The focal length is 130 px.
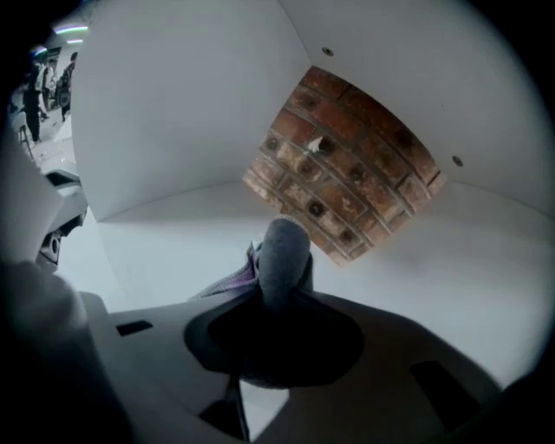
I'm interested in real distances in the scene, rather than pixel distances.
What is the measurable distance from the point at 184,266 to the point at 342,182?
11.41 inches

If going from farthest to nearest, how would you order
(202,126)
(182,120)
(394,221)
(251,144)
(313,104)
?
(394,221) > (313,104) > (251,144) > (202,126) > (182,120)

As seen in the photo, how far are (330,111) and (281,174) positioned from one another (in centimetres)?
17.1

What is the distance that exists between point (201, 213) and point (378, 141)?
0.316 m

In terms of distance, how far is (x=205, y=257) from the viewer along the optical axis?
4.71 inches

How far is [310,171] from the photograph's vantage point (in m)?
0.267

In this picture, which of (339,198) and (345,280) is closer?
(345,280)

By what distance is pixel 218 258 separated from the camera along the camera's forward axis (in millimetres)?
127

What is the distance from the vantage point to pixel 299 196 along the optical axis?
0.301 meters

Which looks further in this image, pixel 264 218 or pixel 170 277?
pixel 264 218

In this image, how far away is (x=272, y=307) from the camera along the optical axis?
0.311 feet

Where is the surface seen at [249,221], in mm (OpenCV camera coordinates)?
(-43, -1, 186)

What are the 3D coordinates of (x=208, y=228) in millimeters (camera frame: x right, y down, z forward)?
(-81, 7, 140)

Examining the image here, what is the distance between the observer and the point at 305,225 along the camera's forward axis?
1.066ft

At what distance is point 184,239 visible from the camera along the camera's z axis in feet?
0.378

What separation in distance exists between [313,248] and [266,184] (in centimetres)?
19.4

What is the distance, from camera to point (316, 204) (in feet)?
0.954

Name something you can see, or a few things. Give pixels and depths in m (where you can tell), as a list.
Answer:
- compartment floor (165,233): 0.105 m
- grey cloth (284,250)
